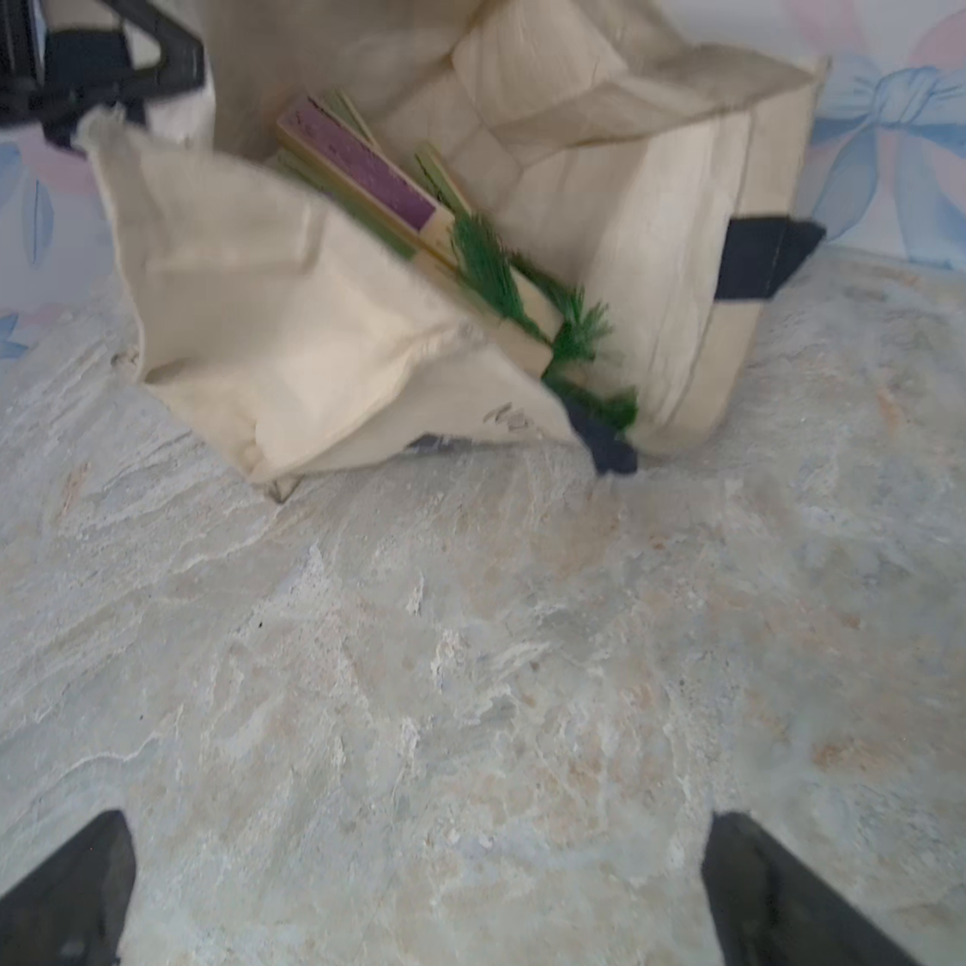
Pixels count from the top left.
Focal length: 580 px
**Question:** The slim closed folding fans at (359, 173) sideways from the fingers: how far?
**Answer:** left: 2 inches

**Question:** Please estimate how far the slim closed folding fans at (359, 173) lies ahead of the gripper tips along its pointing axis.
**Answer:** 11 inches

**Question:** image from the wrist: is it up or down to get on the slim closed folding fans at (359, 173)
**Answer:** up

